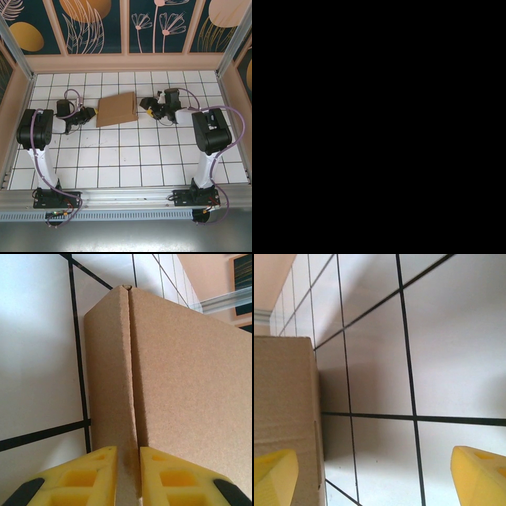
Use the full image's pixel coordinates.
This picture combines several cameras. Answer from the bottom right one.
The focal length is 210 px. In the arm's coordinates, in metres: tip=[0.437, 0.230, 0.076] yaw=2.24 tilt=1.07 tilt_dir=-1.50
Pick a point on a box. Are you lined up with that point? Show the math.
Box: at (274, 396)
Spot straight below the gripper: (456, 439)
Gap right in the image ≈ -0.054 m
Gap up in the image ≈ 0.029 m
Image right, in the arm's axes = (cos(yaw), sin(yaw)) = (cos(2.24), sin(2.24)) = (-0.620, 0.784)
Image up, in the arm's axes = (-sin(yaw), cos(yaw)) = (-0.784, -0.620)
Move = gap right × image right + gap up × image up = -0.054 × (-0.620, 0.784) + 0.029 × (-0.784, -0.620) = (0.011, -0.060) m
New position = tip + move = (0.437, 0.230) + (0.011, -0.060) = (0.448, 0.170) m
Distance to move = √(0.011² + (-0.060)²) = 0.061 m
Lined up (within 0.02 m)? 0.061 ≥ 0.02, so no
